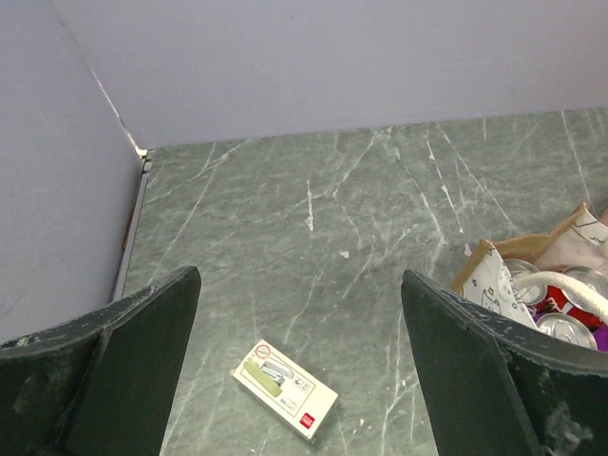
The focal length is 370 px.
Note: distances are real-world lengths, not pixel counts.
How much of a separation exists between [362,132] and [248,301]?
0.38 metres

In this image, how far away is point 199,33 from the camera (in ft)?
1.78

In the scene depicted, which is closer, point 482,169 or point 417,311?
point 417,311

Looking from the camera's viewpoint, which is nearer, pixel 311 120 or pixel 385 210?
pixel 385 210

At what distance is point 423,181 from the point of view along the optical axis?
2.028 feet

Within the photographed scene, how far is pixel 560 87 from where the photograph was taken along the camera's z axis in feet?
2.19

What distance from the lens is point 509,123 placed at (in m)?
0.69

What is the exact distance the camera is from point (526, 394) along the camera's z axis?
68 mm

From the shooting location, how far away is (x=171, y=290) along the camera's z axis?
0.11 m

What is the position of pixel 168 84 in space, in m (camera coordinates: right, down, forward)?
(-0.220, -0.239, 0.604)

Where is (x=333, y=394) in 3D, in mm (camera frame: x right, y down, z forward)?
(34, 181, 409)

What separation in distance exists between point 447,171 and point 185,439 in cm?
54.8

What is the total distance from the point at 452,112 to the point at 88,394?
743 mm

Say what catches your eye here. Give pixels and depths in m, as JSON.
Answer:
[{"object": "box", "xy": [283, 389], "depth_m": 0.410}]

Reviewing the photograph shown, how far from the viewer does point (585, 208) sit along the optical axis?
0.38 meters

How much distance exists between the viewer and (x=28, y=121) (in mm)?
421

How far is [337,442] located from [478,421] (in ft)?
1.24

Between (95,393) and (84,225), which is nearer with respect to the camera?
(95,393)
